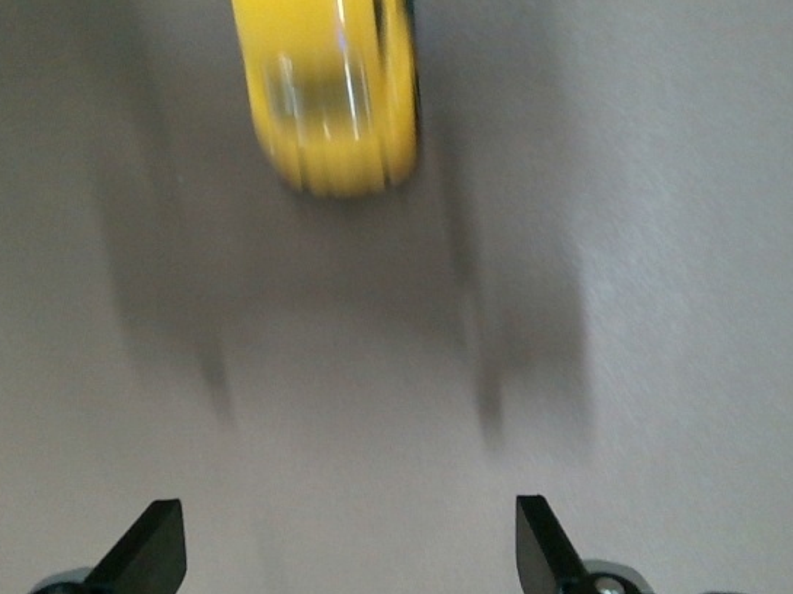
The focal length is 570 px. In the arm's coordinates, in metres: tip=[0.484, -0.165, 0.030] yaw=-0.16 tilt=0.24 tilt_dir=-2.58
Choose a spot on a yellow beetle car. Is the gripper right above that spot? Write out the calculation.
Yellow beetle car: pixel (322, 13)
Where the gripper would land: (375, 441)
Offset right in the picture ≈ -0.004 m
Offset up in the picture ≈ 0.131 m
Picture right, in the arm's axes = (cos(yaw), sin(yaw)) = (cos(-0.16), sin(-0.16)) = (0.987, -0.159)
Picture up, in the arm's axes = (-sin(yaw), cos(yaw)) = (0.159, 0.987)
Move = offset right × picture right + offset up × picture up = -0.004 × (0.987, -0.159) + 0.131 × (0.159, 0.987) = (0.017, 0.130) m
Goal = tip + move = (0.484, -0.165) + (0.017, 0.130) = (0.501, -0.035) m
Distance to move = √(0.017² + 0.130²) = 0.131 m
Lined up (within 0.02 m)? 0.131 ≥ 0.02, so no
